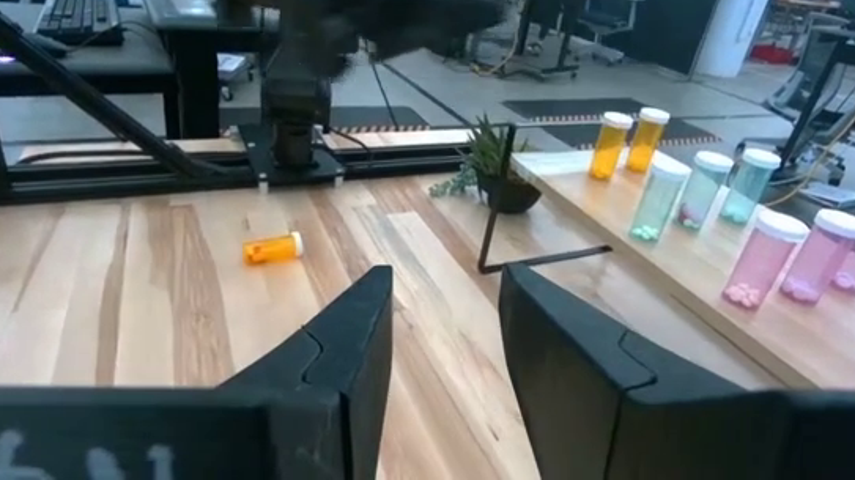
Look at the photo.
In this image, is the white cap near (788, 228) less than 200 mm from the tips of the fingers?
Nope.
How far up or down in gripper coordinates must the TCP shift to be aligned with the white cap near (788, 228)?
Down by 68 mm.
